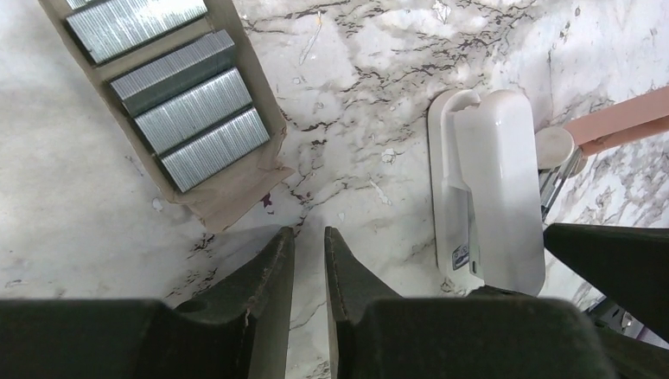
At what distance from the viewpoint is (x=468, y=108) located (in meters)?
0.164

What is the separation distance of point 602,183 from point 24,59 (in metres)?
0.382

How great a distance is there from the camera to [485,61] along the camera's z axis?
0.633ft

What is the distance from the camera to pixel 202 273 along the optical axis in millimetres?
136

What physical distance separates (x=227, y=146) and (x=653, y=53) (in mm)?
361

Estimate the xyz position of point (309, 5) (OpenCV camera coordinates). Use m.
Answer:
(-0.009, -0.065, 0.132)

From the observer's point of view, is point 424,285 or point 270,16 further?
point 424,285

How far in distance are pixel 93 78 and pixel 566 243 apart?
20.0 cm

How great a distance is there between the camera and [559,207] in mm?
285

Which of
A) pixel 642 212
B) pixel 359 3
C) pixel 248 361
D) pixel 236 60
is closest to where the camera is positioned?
pixel 248 361

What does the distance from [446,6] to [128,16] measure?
0.433ft

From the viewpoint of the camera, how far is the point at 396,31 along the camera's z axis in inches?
6.15

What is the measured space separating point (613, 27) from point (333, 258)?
0.278 meters

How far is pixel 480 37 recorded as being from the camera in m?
0.186

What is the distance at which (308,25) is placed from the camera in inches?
5.25

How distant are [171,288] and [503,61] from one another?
0.194m

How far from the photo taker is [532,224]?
6.81 inches

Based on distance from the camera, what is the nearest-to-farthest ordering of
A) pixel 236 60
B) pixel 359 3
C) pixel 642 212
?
1. pixel 236 60
2. pixel 359 3
3. pixel 642 212

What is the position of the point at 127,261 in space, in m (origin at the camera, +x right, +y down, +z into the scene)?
(-0.067, 0.023, 0.120)

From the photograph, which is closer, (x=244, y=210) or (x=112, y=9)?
(x=112, y=9)

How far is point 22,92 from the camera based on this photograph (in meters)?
0.094

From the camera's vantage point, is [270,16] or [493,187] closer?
[270,16]

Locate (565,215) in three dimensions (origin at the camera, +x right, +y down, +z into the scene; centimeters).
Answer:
(18.2, 2.1, 29.6)
